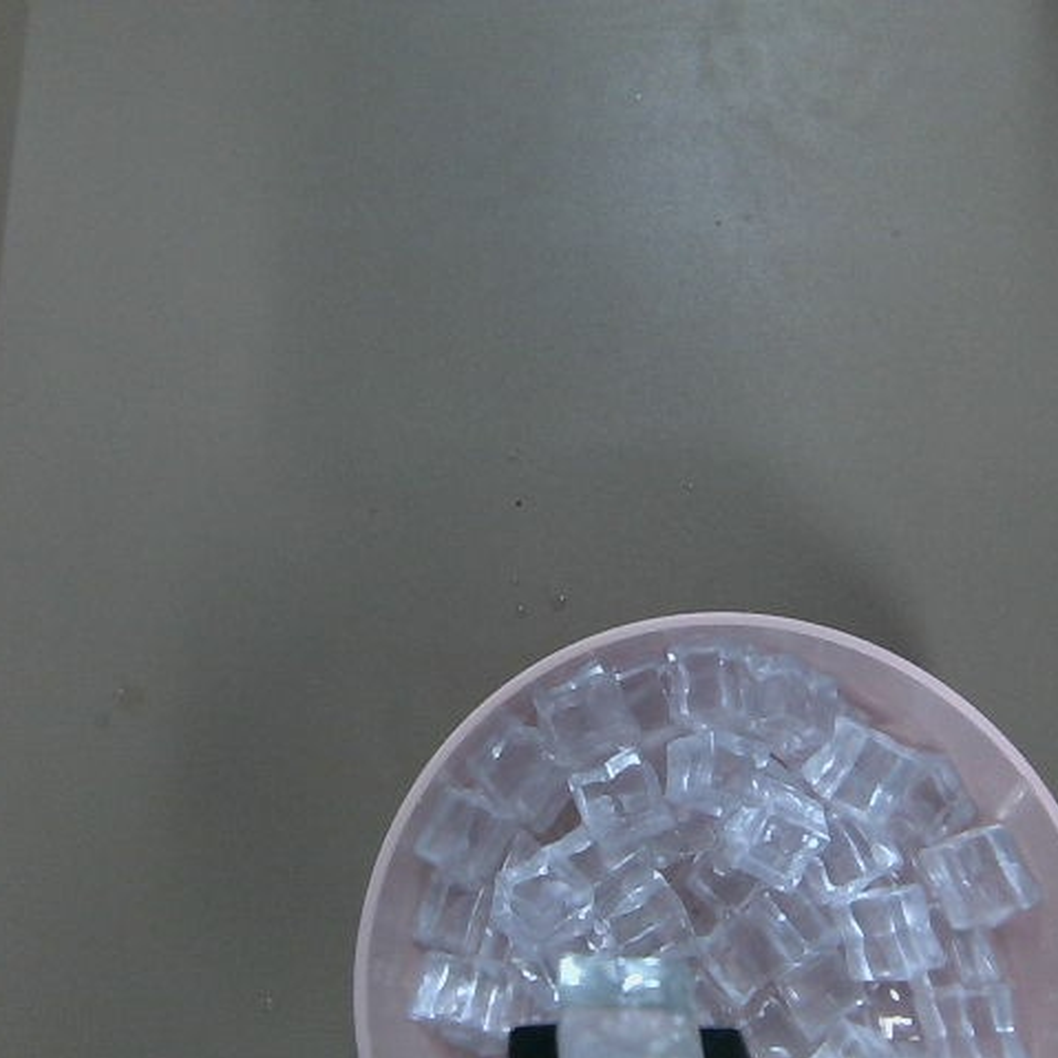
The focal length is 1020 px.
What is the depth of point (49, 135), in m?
0.404
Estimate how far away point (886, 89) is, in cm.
39.0
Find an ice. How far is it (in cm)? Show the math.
Pixel: (975, 873)
Endpoints: (955, 835), (1002, 923)
Size in the image = √((1002 - 955)² + (923 - 835)²) = 100 px
True size ≈ 2.7 cm
Depth = focal length · true size / size in the image = 1020 · 2.7 / 100 = 27.5 cm
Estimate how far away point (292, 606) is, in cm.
38.3
